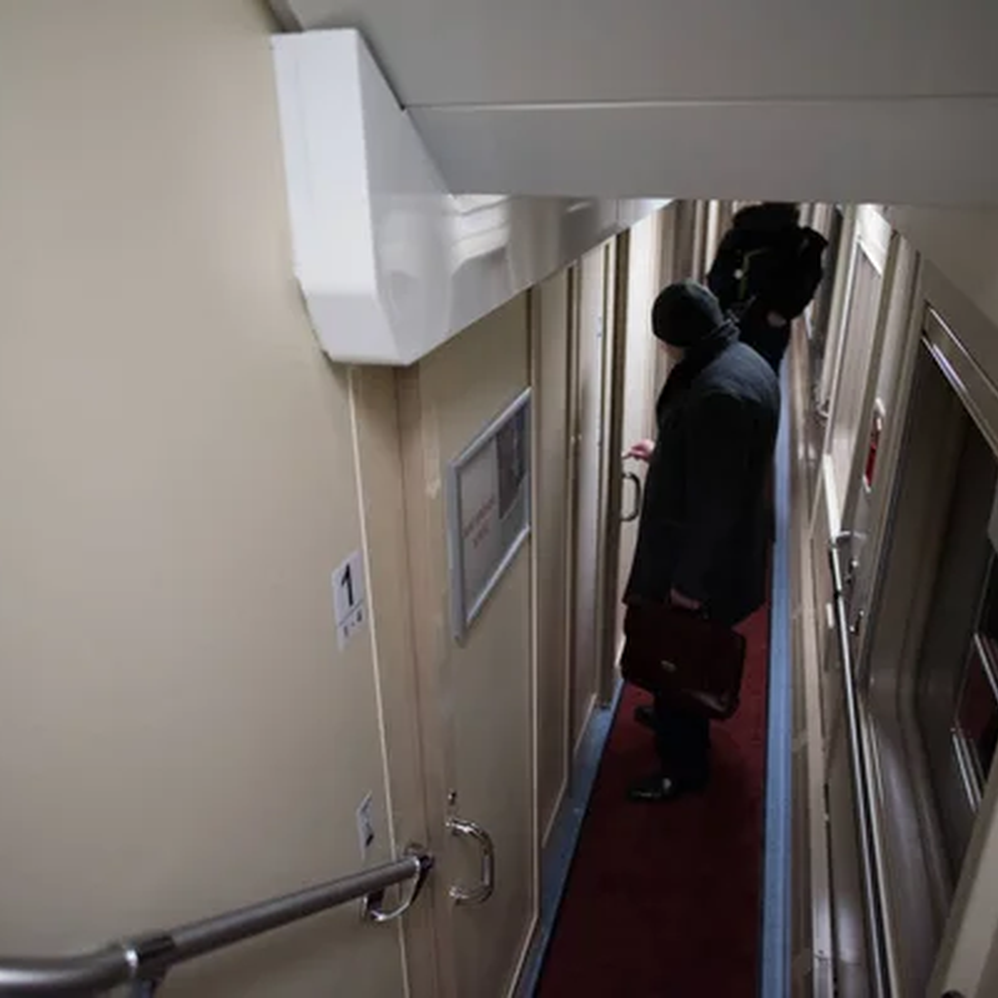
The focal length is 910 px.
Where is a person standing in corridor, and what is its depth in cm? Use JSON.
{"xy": [702, 502], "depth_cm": 261.8}
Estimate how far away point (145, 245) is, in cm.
94.9
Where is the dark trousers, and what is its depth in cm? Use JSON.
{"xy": [679, 742], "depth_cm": 323.6}
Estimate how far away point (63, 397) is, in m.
0.892
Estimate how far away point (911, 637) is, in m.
2.165
